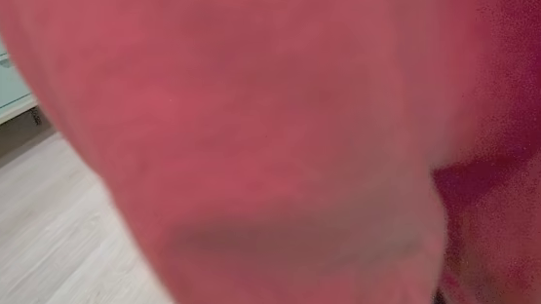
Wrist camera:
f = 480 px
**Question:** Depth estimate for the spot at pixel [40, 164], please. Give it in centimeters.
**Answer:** It's roughly 167.7 centimeters from the lens.

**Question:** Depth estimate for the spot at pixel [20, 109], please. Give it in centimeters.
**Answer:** It's roughly 167.6 centimeters from the lens.

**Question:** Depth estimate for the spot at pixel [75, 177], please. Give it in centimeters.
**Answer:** It's roughly 153.1 centimeters from the lens.

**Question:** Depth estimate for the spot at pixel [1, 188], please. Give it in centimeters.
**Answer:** It's roughly 155.1 centimeters from the lens.

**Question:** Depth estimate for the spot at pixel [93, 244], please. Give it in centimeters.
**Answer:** It's roughly 118.8 centimeters from the lens.

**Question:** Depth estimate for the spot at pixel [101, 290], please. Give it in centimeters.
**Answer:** It's roughly 102.4 centimeters from the lens.

